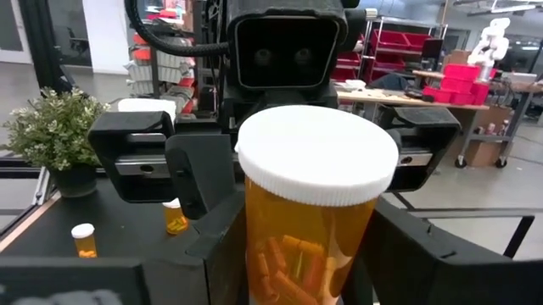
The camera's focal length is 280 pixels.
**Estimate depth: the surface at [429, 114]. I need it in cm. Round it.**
About 14 cm

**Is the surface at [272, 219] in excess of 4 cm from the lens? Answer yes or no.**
Yes

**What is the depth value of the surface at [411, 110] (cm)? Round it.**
About 14 cm

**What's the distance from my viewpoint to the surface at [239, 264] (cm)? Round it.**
About 9 cm

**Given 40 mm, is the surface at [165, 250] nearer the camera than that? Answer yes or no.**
No

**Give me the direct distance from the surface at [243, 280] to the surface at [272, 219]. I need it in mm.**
About 36 mm

